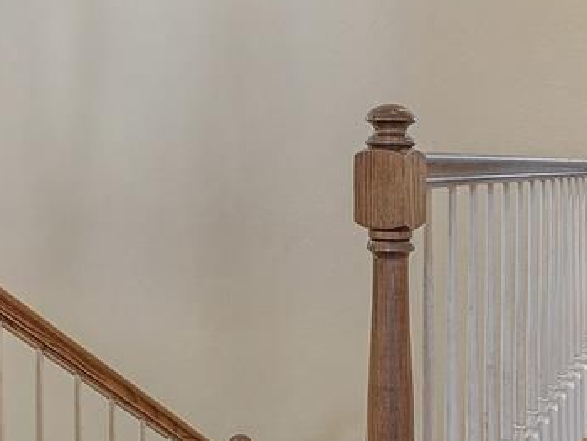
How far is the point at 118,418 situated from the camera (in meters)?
4.20

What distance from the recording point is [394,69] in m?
3.42

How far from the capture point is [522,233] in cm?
227

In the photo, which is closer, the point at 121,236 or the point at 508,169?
the point at 508,169

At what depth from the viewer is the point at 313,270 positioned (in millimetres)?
3696

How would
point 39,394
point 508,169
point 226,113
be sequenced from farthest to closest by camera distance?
point 226,113 > point 39,394 > point 508,169

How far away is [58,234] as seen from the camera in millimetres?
4392

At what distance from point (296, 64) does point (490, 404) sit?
7.50ft

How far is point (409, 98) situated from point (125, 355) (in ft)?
6.43

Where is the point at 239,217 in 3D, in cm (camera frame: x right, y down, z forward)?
(-24, -2, 389)

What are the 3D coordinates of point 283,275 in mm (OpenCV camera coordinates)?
(-30, 239, 3775)

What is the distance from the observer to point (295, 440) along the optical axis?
3785mm

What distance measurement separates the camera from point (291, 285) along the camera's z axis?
12.3 feet

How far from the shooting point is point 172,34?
4.00 metres

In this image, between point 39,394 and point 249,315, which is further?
point 249,315

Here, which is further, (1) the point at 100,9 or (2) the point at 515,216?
(1) the point at 100,9

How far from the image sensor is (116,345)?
4.27 meters

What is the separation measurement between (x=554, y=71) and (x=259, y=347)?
1830mm

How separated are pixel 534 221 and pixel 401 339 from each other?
78cm

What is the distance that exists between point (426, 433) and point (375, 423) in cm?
16

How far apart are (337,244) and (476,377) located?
6.75 ft

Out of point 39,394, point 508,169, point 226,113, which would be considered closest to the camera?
point 508,169

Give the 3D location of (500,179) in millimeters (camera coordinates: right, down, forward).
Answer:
(437, -87, 1662)
